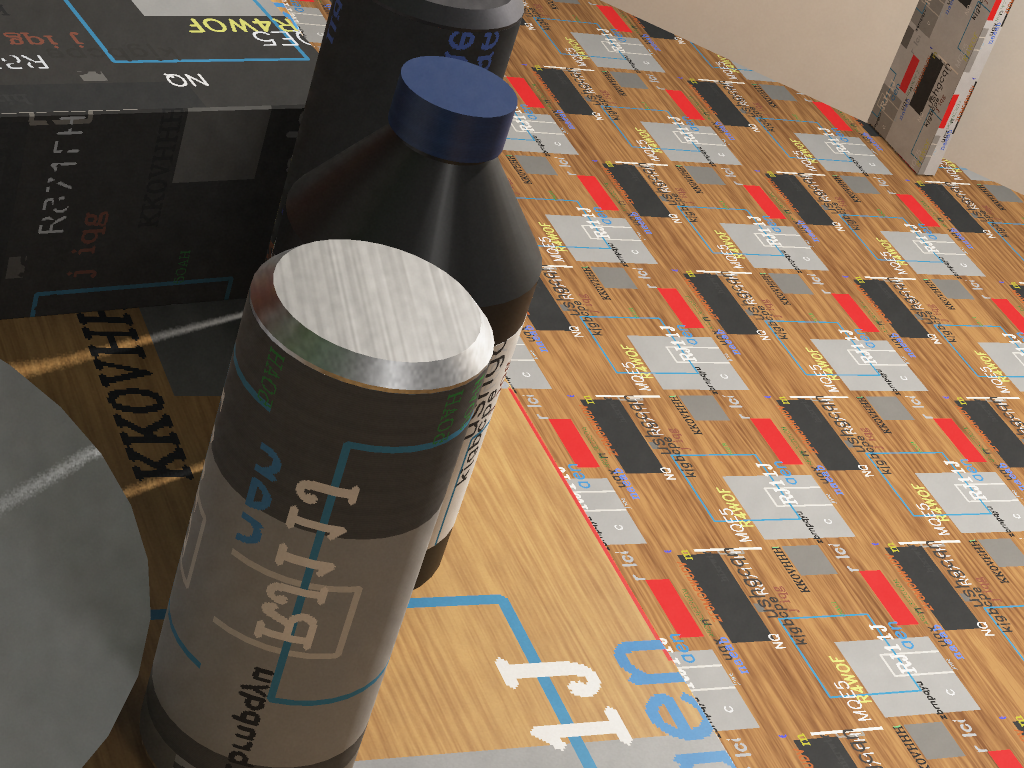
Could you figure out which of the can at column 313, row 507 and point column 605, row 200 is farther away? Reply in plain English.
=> I think point column 605, row 200.
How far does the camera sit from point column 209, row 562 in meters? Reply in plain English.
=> Depth: 0.46 m.
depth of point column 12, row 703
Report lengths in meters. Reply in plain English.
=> Looks like 0.48 m.
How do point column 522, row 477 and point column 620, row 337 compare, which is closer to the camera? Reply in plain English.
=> It looks like point column 522, row 477 is nearer.
